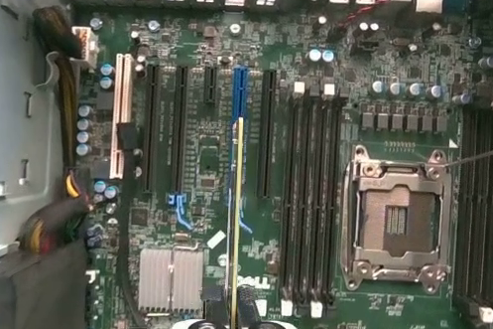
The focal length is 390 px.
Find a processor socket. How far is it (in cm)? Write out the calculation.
Pixel: (397, 202)
Endpoints: (394, 280), (398, 162)
Apparent size = sqrt((398 - 394)**2 + (280 - 162)**2) = 118 px
Physical size ~ 8.3 cm
Depth = focal length * physical size / apparent size = 390 * 8.3 / 118 = 27.4 cm
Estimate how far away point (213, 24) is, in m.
0.280
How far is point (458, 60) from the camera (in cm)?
27.7
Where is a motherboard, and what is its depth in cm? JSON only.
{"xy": [381, 237], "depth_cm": 27.5}
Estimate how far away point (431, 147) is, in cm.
27.7
